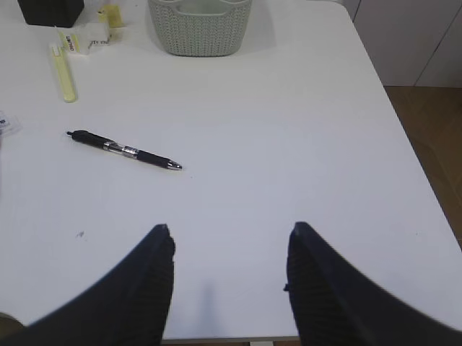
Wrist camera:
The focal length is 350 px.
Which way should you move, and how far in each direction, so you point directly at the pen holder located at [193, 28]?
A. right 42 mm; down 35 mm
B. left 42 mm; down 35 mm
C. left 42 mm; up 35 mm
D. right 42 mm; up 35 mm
C

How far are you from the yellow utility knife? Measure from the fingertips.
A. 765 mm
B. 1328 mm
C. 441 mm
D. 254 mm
C

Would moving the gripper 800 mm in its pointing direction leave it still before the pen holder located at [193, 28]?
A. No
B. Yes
A

